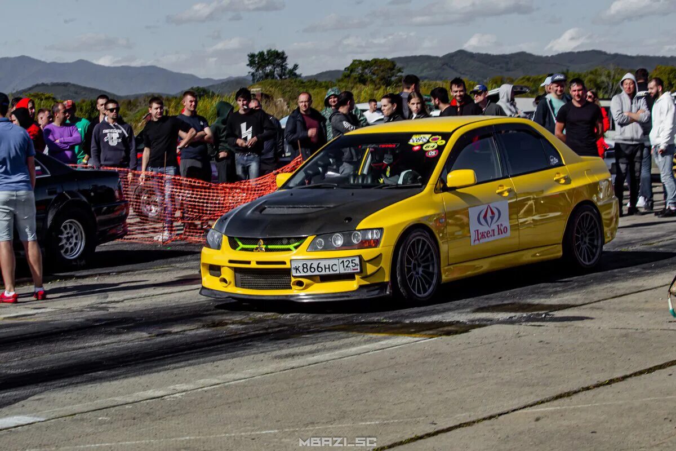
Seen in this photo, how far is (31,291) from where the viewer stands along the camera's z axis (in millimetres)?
11094

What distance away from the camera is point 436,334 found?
7.82 meters

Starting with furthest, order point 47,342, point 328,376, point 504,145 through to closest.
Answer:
1. point 504,145
2. point 47,342
3. point 328,376

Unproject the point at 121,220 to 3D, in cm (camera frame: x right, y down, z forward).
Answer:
(-272, -6, 1366)

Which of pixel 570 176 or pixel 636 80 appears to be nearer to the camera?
pixel 570 176

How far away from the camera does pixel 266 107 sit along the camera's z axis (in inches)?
1393

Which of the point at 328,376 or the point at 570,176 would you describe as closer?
the point at 328,376

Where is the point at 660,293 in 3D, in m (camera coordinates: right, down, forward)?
(2.75, 0.58, 9.22)

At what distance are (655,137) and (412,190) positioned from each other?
8109 millimetres

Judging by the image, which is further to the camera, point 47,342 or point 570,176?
point 570,176

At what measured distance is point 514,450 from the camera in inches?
195

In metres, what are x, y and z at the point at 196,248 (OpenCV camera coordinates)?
(-1.88, 0.31, 14.38)

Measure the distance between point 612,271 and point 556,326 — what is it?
10.2ft

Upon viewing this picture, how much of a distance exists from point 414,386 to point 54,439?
2031 mm

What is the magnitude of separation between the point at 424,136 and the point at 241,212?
182 cm

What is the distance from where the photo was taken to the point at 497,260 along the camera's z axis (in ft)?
32.0

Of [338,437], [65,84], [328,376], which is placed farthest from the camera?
[65,84]

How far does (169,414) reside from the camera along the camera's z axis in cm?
581

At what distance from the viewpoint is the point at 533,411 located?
558 cm

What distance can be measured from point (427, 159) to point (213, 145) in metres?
7.14

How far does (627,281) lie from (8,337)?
551cm

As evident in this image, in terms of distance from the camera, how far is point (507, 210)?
9812 mm

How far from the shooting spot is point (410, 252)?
29.5 ft
